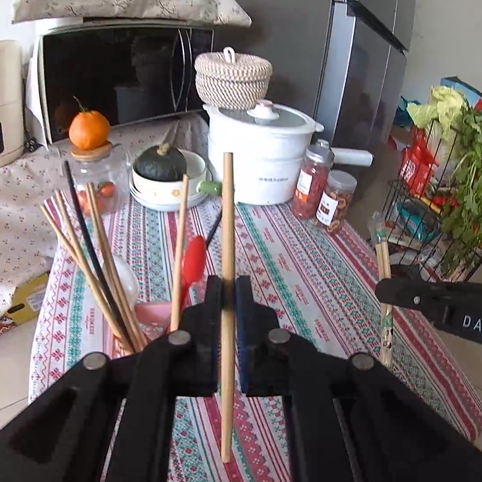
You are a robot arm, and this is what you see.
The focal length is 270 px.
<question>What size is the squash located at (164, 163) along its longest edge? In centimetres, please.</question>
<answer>10.2cm or so.</answer>
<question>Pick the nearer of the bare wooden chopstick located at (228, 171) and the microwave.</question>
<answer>Looks like the bare wooden chopstick.</answer>
